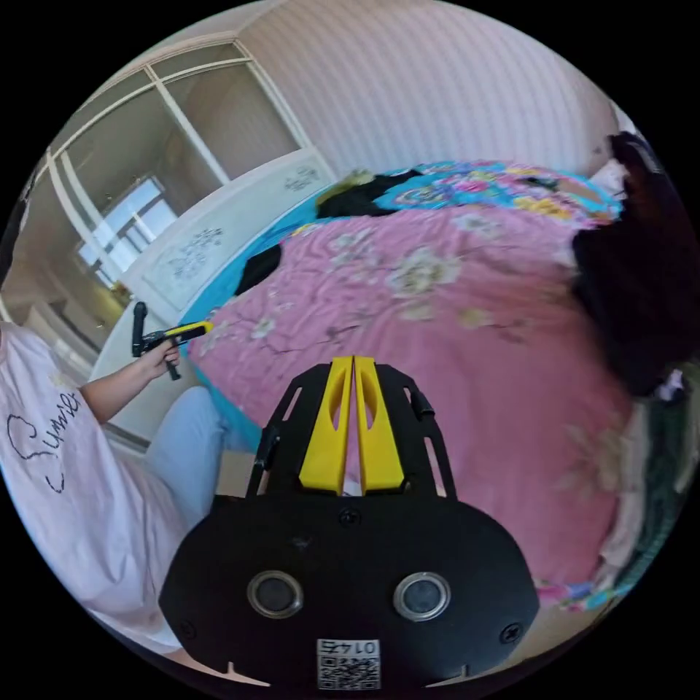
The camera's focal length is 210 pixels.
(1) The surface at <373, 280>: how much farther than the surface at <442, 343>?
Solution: 16.7 cm
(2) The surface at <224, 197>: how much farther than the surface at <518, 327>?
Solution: 71.2 cm
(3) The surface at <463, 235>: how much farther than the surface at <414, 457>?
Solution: 34.7 cm
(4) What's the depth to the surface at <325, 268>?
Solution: 56.6 cm
